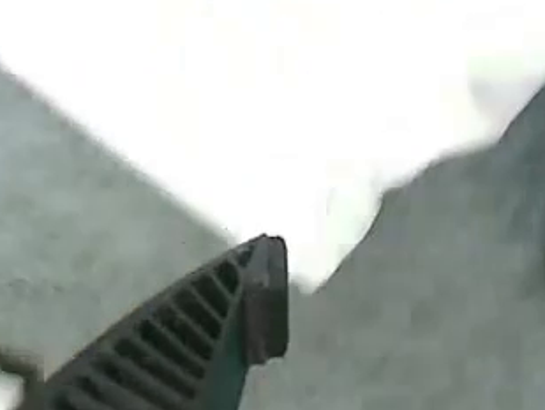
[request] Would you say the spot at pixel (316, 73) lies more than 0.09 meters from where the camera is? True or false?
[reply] True
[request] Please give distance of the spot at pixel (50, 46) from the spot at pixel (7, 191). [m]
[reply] 0.045 meters
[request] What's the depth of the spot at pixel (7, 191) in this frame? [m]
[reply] 0.235 meters
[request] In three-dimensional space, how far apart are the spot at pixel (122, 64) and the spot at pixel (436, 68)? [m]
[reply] 0.086 meters
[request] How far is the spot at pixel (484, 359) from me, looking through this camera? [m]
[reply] 0.255 meters
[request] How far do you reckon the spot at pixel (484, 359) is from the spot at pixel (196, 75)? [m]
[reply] 0.128 meters
